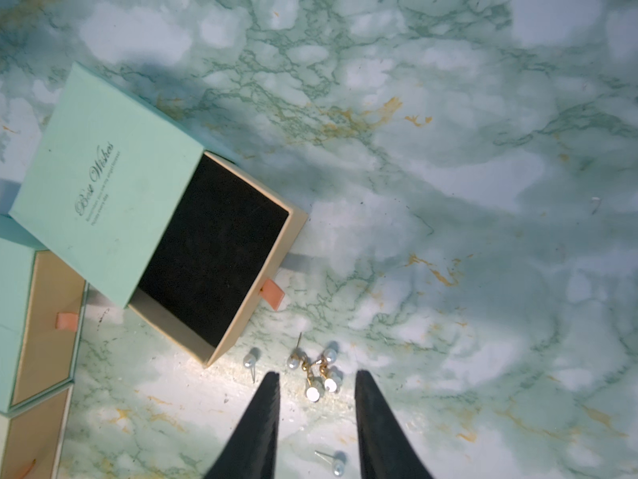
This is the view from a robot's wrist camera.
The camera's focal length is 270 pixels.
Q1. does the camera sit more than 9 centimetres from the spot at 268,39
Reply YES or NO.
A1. YES.

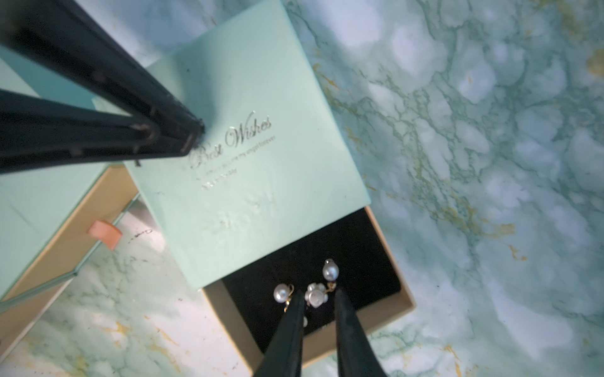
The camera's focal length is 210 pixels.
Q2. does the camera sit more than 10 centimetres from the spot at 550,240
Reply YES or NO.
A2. YES.

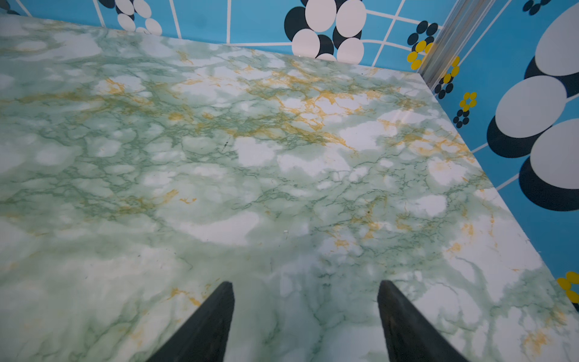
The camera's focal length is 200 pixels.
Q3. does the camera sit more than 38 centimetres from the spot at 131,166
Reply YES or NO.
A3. NO.

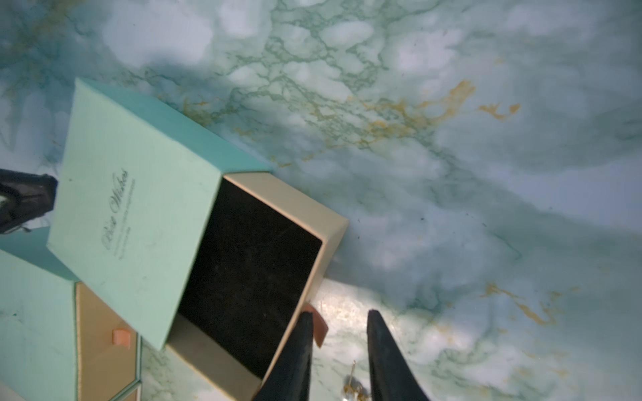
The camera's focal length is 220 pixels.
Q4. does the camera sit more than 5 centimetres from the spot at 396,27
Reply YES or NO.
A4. YES.

